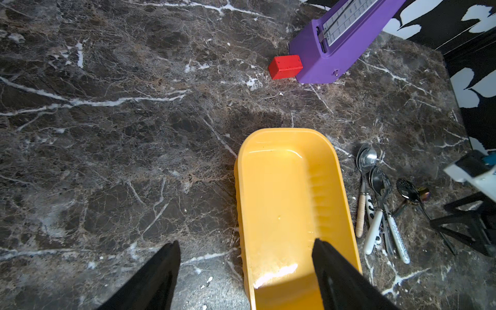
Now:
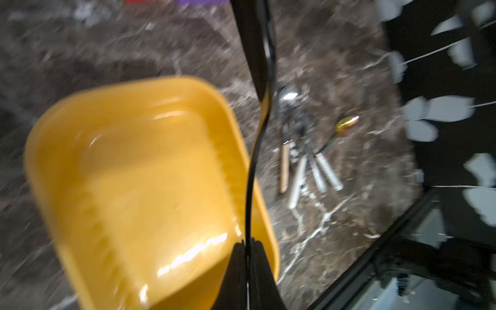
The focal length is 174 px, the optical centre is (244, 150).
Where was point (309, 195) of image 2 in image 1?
[382, 250]
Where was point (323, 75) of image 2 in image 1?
[399, 145]
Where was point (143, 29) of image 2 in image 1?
[278, 94]
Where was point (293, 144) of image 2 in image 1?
[369, 197]
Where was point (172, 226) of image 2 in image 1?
[274, 231]
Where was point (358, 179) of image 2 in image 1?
[435, 255]
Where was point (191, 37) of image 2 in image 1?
[303, 102]
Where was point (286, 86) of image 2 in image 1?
[368, 148]
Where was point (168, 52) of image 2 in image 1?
[289, 110]
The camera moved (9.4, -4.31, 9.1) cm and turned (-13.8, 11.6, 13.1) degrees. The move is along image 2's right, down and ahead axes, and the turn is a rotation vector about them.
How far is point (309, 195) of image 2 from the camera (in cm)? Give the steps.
Match in image 1: (382, 250)
Lens distortion: small, but non-square pixels can throw off triangulation
Depth by eye ≈ 32.1 cm
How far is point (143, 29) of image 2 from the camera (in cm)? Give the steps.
Match in image 1: (278, 94)
Lens distortion: small, but non-square pixels can throw off triangulation
Depth by eye ≈ 22.0 cm
